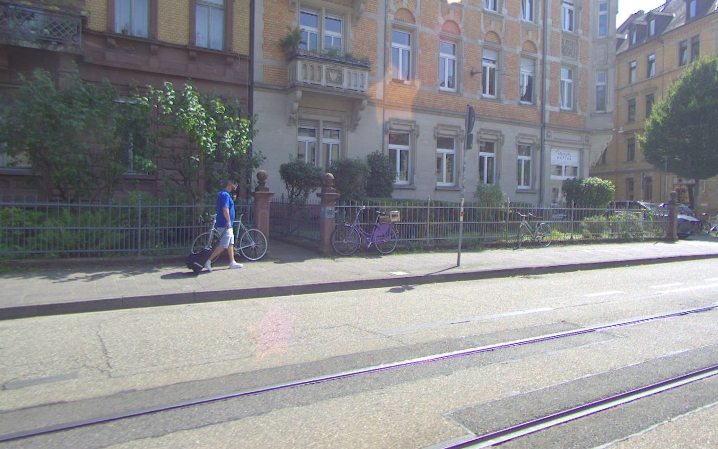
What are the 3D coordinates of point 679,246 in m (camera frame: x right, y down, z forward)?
(10.31, 0.67, 15.67)

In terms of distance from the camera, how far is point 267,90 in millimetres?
16571

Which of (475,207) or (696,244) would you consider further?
(696,244)

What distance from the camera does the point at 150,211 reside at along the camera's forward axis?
1006cm

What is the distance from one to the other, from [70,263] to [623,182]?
49249 mm

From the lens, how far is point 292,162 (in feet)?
45.6

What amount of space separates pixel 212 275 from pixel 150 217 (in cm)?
266

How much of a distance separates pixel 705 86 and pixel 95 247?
95.6 feet

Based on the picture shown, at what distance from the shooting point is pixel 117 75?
47.1 feet

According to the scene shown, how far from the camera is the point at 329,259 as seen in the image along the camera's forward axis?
413 inches

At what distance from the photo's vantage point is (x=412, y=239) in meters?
12.8

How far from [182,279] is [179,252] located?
167 centimetres

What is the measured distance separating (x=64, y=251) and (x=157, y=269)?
1.96m

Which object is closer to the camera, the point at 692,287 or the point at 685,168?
the point at 692,287

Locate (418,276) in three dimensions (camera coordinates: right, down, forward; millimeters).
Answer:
(1187, 998, 9646)

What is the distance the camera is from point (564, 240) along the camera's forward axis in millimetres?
15812

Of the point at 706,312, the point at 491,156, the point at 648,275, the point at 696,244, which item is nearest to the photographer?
the point at 706,312

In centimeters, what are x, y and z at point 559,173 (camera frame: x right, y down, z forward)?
(1038, -256, 2492)

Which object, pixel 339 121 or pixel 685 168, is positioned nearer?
pixel 339 121

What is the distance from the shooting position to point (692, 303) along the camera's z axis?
739cm

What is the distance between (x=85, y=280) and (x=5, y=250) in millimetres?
1875

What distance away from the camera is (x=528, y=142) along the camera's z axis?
23.9 m

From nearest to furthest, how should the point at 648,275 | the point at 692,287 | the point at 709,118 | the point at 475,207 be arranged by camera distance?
the point at 692,287 → the point at 648,275 → the point at 475,207 → the point at 709,118
